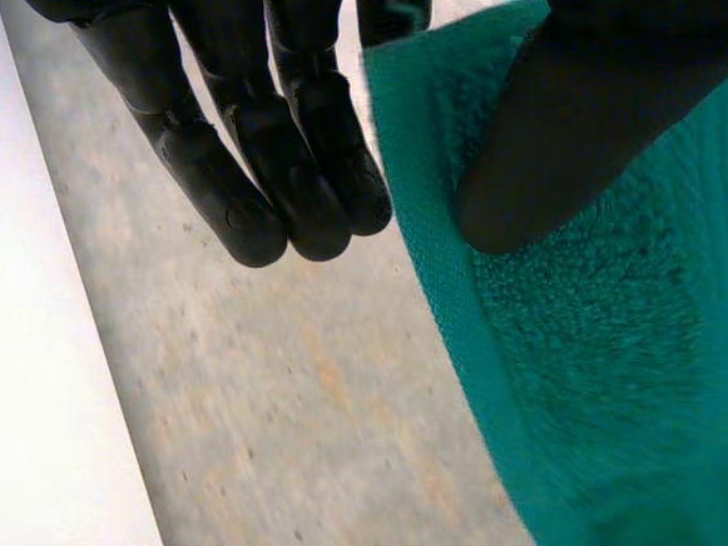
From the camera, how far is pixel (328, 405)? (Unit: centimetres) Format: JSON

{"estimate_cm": 51.1}

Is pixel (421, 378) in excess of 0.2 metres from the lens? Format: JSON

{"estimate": true}

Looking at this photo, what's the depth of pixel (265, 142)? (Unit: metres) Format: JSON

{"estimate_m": 0.118}

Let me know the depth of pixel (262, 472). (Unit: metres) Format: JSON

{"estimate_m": 0.501}

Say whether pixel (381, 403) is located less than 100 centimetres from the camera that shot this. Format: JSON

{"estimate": true}

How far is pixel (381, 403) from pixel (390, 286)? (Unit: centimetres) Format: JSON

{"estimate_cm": 12.6}

